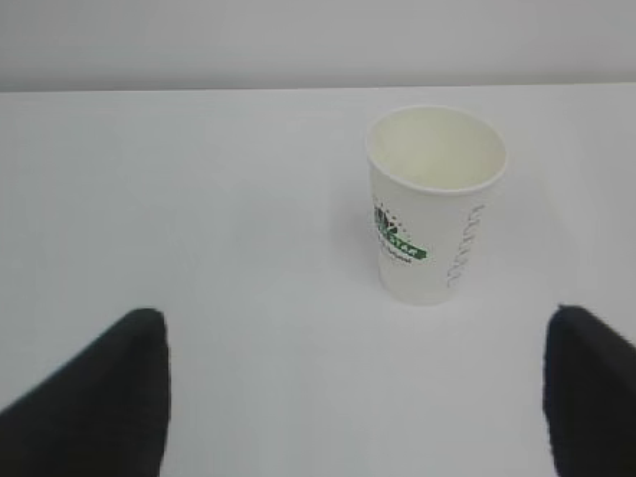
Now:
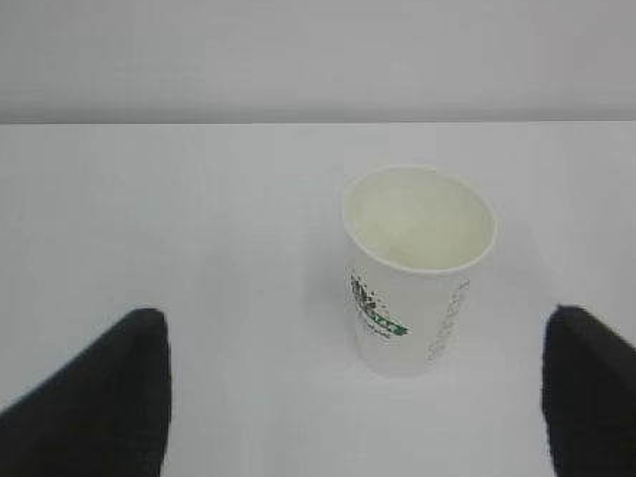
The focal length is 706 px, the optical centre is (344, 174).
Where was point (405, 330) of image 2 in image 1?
[424, 254]
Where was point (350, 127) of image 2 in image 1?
[369, 89]
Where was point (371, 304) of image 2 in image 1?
[393, 229]
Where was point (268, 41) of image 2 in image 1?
[290, 6]
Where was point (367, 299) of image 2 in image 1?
[389, 224]
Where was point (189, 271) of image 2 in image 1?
[221, 215]
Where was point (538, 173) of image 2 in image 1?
[550, 126]
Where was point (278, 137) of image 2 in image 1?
[301, 98]
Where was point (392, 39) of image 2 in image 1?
[408, 2]
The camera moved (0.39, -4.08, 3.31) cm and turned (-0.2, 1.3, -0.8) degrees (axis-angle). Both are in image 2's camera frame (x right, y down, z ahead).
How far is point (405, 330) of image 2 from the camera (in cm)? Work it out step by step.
Match in image 1: (424, 254)
Lens distortion: small
Without the rotation = (424, 254) rotated by (0.2, -1.3, 0.8) degrees = (407, 252)
Parallax in y = 252 - 330 = -78 px
Pixels from centre = 252 - 174 = 78 px
Depth = (focal length * move down - pixels from centre * move ahead) / parallax = (706 * (-4.08) - 78 * 3.31) / (-78) = (-2880.48 - 258.18) / (-78) = -3138.66 / (-78) = 40.2 cm
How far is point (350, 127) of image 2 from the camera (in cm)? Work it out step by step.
Match in image 1: (369, 89)
Lens distortion: small
Without the rotation = (369, 89) rotated by (0.2, -1.3, 0.8) degrees = (354, 87)
Parallax in y = 87 - 127 = -40 px
Pixels from centre = 87 - 174 = -87 px
Depth = (focal length * move down - pixels from centre * move ahead) / parallax = (706 * (-4.08) - (-87) * 3.31) / (-40) = (-2880.48 - (-287.97)) / (-40) = -2592.51 / (-40) = 64.8 cm
